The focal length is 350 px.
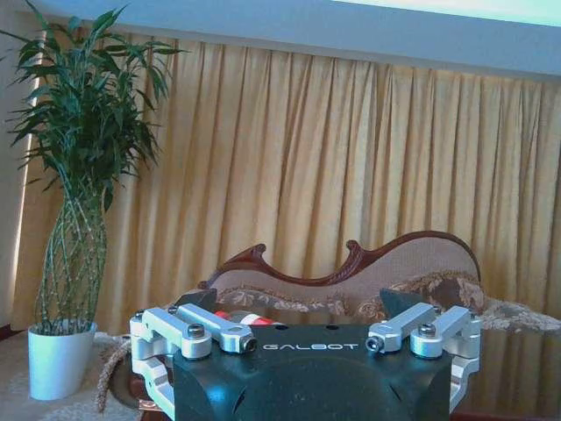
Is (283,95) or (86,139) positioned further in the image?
(283,95)

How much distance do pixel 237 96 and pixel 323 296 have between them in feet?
5.350

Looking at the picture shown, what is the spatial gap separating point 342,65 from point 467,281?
1821 millimetres

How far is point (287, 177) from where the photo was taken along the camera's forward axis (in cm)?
265.3

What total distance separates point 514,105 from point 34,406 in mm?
3764

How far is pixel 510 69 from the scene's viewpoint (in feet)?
8.112

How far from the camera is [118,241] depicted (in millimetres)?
2564

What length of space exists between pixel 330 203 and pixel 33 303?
90.16 inches

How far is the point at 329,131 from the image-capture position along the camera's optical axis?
2.677m

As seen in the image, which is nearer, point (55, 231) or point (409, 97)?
point (55, 231)

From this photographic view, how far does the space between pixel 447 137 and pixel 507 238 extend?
3.010ft

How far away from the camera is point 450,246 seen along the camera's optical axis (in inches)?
82.96

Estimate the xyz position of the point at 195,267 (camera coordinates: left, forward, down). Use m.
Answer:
(0.660, 2.628, 0.404)

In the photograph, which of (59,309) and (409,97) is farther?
(409,97)

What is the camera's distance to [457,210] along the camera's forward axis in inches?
106.38

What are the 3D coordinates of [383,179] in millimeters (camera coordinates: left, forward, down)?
(-793, 2696, -277)

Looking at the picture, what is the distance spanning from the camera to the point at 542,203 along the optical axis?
2.737 metres

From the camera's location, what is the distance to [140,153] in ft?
7.282

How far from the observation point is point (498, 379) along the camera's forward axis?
60.3cm

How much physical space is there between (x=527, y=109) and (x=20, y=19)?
3.833 meters

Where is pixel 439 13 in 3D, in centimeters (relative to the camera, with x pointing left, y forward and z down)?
(-86.9, 189.0, -110.9)
